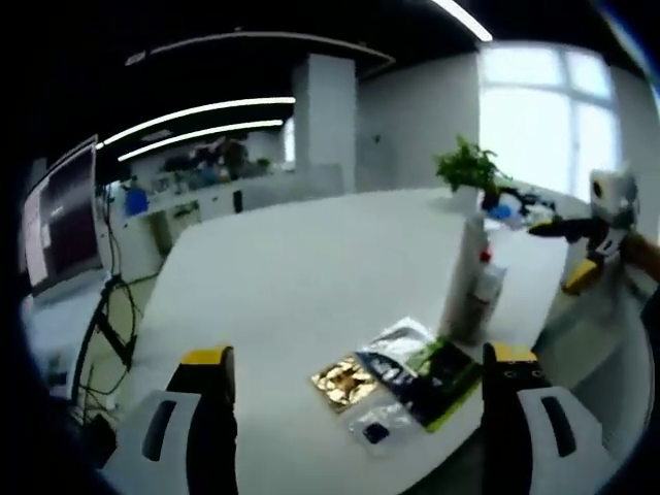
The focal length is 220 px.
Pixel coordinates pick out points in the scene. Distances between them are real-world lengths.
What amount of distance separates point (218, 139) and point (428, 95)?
4.233 m

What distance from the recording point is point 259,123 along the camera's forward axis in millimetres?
4014

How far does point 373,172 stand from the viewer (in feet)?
10.736

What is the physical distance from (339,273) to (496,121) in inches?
95.13

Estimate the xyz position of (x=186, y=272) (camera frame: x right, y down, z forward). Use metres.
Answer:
(-0.438, 0.050, 0.457)

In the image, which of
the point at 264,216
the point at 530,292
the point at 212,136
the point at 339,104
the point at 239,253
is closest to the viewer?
the point at 530,292

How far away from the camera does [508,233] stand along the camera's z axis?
699 mm

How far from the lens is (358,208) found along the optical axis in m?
0.956

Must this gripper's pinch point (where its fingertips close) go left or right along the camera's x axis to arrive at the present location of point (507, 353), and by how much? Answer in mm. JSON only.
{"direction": "right", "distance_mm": 75}

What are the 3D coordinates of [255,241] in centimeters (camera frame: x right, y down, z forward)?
(-29.8, -3.7, 63.1)

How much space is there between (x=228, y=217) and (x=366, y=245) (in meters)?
0.729

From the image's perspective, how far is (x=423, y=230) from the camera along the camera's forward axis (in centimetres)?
70.9

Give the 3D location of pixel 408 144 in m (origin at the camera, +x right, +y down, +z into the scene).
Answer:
(0.766, -1.463, 2.621)

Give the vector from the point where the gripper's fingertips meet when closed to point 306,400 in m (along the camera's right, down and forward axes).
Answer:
(-0.049, 0.117, 0.082)

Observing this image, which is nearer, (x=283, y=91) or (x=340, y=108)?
(x=340, y=108)

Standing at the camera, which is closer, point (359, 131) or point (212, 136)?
point (359, 131)

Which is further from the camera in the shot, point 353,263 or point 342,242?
point 342,242

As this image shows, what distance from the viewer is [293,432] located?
0.547 ft

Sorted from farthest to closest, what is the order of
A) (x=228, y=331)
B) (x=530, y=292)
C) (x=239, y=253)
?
(x=239, y=253) > (x=530, y=292) > (x=228, y=331)

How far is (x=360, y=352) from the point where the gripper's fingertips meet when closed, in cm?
17.1

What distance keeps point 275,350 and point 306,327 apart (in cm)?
6.2

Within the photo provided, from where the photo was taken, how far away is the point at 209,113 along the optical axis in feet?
10.788

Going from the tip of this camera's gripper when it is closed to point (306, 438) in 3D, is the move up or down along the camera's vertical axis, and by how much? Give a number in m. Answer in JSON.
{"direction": "down", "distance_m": 0.139}

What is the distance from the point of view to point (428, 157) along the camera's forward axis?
246.4 centimetres

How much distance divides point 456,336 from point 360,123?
365.4cm

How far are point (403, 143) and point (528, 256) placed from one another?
2633 mm

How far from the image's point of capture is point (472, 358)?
0.806 feet
